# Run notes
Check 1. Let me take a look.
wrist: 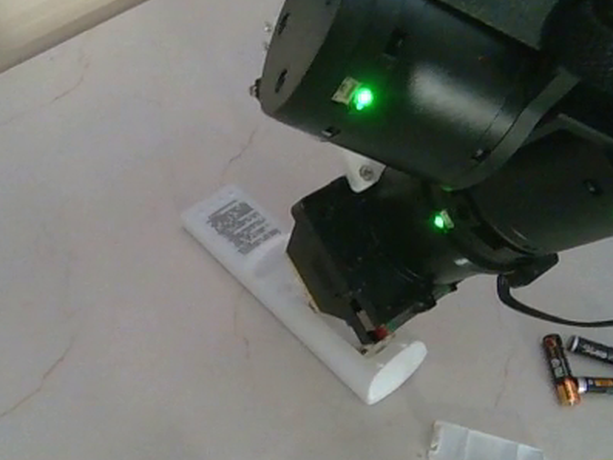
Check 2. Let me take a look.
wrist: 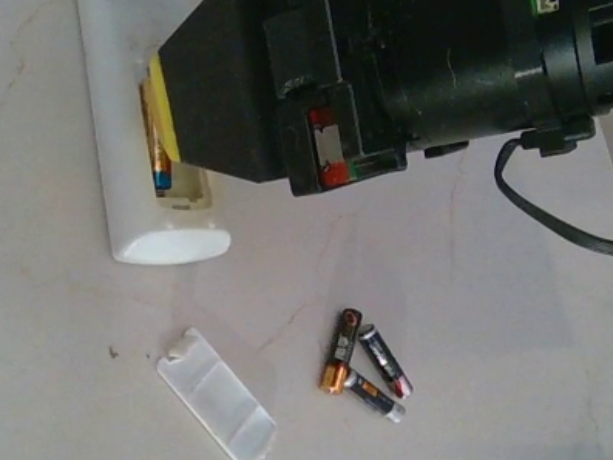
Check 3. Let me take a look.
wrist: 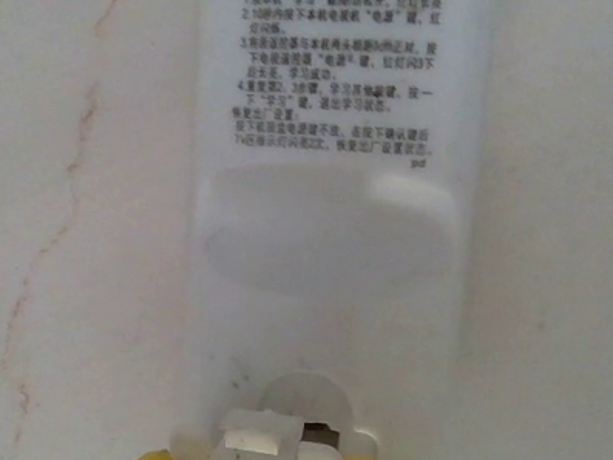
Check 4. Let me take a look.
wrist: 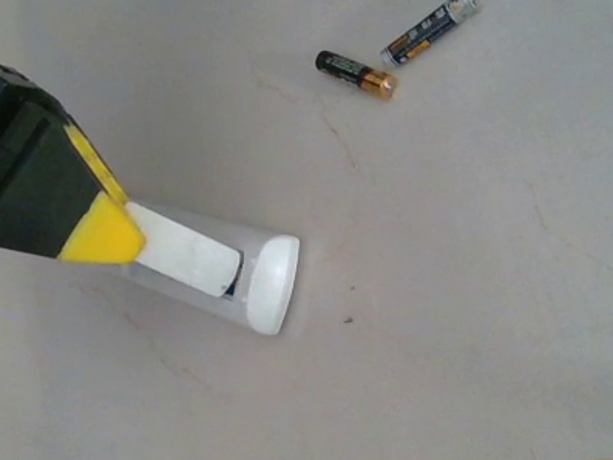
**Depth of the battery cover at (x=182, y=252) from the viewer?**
The camera is separated from the battery cover at (x=182, y=252) by 28.1 cm.

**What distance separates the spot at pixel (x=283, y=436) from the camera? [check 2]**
The range from the camera to the spot at pixel (x=283, y=436) is 26.1 cm.

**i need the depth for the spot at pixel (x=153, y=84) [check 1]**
The depth of the spot at pixel (x=153, y=84) is 52.3 cm.

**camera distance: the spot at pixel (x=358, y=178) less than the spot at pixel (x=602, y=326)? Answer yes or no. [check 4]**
no

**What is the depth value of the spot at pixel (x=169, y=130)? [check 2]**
The distance between the lens and the spot at pixel (x=169, y=130) is 19.7 cm.

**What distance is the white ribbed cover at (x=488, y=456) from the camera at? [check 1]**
The camera sees the white ribbed cover at (x=488, y=456) at a depth of 32.8 cm.

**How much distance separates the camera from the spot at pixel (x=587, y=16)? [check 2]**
The spot at pixel (x=587, y=16) appears at a camera distance of 13.9 cm.

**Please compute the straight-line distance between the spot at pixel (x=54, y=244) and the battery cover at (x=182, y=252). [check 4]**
The distance from the spot at pixel (x=54, y=244) to the battery cover at (x=182, y=252) is 6.0 cm.

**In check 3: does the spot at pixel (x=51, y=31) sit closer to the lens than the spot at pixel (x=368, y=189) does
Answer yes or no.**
no

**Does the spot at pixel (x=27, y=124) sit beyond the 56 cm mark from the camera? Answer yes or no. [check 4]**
no

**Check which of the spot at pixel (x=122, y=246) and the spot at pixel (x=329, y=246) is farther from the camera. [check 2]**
Comparing the spot at pixel (x=122, y=246) with the spot at pixel (x=329, y=246), the object at greater depth is the spot at pixel (x=329, y=246).

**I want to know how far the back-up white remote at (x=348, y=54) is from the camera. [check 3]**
The distance between the camera and the back-up white remote at (x=348, y=54) comes out to 9.7 cm.

